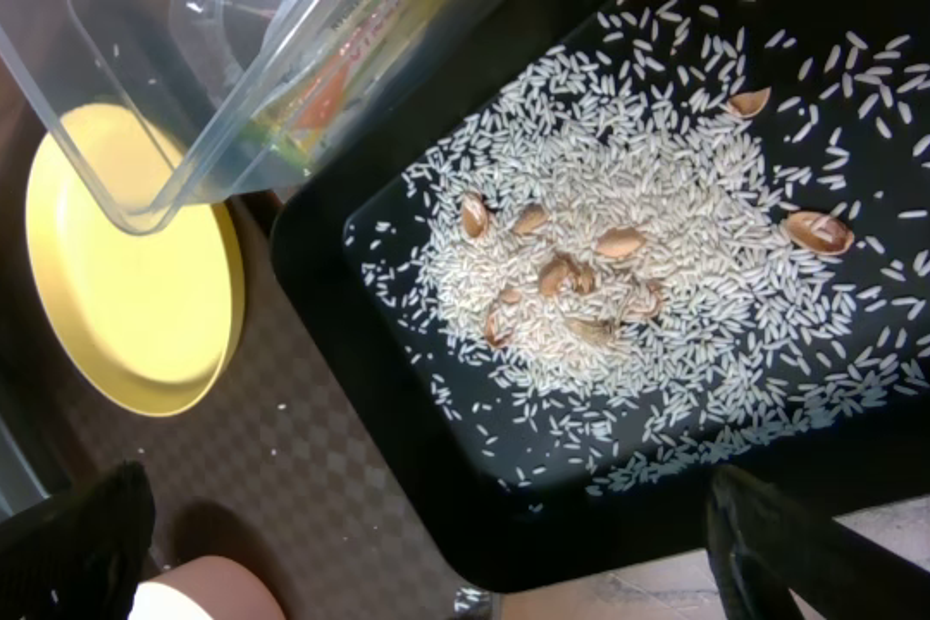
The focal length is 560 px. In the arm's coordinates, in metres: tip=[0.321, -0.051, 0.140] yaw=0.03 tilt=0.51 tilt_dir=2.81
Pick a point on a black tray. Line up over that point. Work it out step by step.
Black tray: at (894, 455)
Spot straight below the gripper: (592, 313)
Offset right in the image ≈ 0.098 m
Offset up in the image ≈ -0.031 m
Image right, in the arm's axes = (cos(yaw), sin(yaw)) = (cos(0.03), sin(0.03)) = (1.000, 0.030)
Image up, in the arm's axes = (-sin(yaw), cos(yaw)) = (-0.030, 1.000)
Move = offset right × image right + offset up × image up = 0.098 × (1.000, 0.030) + (-0.031) × (-0.030, 1.000) = (0.099, -0.028) m
New position = tip + move = (0.321, -0.051) + (0.099, -0.028) = (0.420, -0.079) m
Length of the move = √(0.099² + (-0.028)²) = 0.103 m
Lined up before the move (within 0.02 m)? 0.103 ≥ 0.02, so no
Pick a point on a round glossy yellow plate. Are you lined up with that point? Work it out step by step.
Round glossy yellow plate: at (143, 293)
Spot straight below the gripper: (592, 313)
Offset right in the image ≈ -0.276 m
Offset up in the image ≈ -0.022 m, after correcting for the viewing angle (in raw pixels, the point is above the landing spot)
Image right, in the arm's axes = (cos(yaw), sin(yaw)) = (cos(0.03), sin(0.03)) = (1.000, 0.030)
Image up, in the arm's axes = (-sin(yaw), cos(yaw)) = (-0.030, 1.000)
Move = offset right × image right + offset up × image up = -0.276 × (1.000, 0.030) + (-0.022) × (-0.030, 1.000) = (-0.275, -0.030) m
New position = tip + move = (0.321, -0.051) + (-0.275, -0.030) = (0.046, -0.081) m
Length of the move = √((-0.275)² + (-0.030)²) = 0.277 m
Lined up (within 0.02 m)? 0.277 ≥ 0.02, so no
